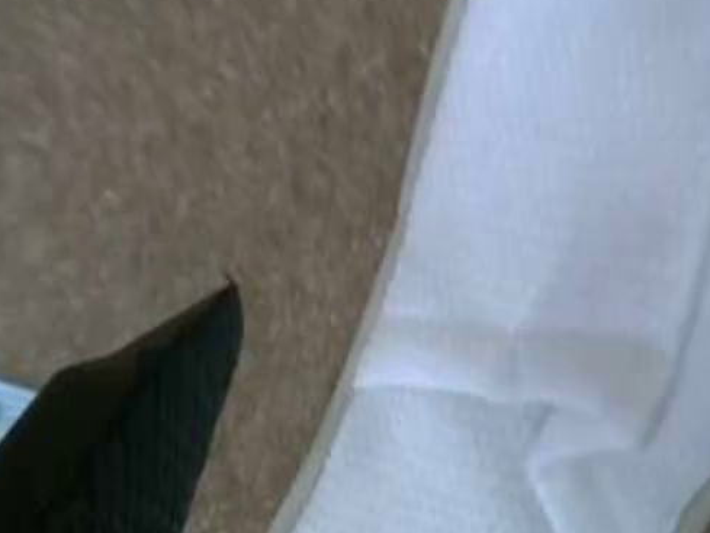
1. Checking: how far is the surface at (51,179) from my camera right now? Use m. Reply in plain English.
The surface at (51,179) has a depth from the camera of 0.26 metres.
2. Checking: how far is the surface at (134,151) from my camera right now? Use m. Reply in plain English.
The surface at (134,151) has a depth from the camera of 0.24 metres.
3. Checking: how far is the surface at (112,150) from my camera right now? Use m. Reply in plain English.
The surface at (112,150) has a depth from the camera of 0.25 metres.
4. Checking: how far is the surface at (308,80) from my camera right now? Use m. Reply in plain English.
The surface at (308,80) has a depth from the camera of 0.21 metres.
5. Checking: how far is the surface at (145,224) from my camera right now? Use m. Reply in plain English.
The surface at (145,224) has a depth from the camera of 0.24 metres.
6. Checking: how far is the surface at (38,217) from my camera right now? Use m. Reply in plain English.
The surface at (38,217) has a depth from the camera of 0.26 metres.
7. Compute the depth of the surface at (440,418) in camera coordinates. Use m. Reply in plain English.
As far as I can tell, the surface at (440,418) is 0.17 metres from the camera.
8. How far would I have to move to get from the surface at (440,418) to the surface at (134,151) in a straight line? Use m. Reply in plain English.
The surface at (440,418) and the surface at (134,151) sit about 0.13 metres from each other.
